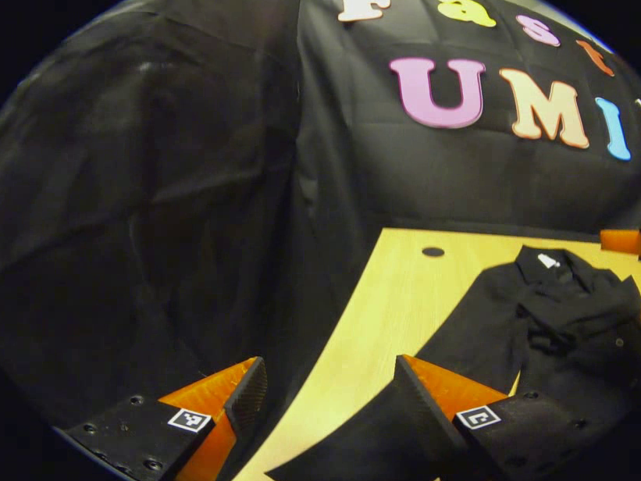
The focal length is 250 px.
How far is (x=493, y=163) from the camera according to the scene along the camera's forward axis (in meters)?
0.61

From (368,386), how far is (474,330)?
0.567 feet

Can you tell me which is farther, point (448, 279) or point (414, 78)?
point (414, 78)

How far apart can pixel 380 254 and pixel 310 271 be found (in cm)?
35.3

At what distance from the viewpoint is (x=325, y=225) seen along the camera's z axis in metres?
0.89

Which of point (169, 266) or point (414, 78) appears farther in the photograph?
point (414, 78)

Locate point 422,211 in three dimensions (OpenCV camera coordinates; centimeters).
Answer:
(34.9, -11.2, 79.0)

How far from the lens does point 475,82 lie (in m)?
0.51

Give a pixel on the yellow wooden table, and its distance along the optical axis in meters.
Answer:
[376, 313], 0.353 meters

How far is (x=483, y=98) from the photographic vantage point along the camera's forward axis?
52.6 centimetres

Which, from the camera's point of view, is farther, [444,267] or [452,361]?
[444,267]

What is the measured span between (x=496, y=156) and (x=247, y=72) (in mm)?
764

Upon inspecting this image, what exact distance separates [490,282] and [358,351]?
0.895 ft

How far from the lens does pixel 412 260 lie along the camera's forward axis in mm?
489

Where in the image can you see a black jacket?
(556, 329)

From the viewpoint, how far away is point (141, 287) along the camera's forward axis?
246 millimetres

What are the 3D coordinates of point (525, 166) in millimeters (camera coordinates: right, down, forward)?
(664, -280, 563)

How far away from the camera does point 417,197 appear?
777mm

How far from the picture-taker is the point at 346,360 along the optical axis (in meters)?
0.28
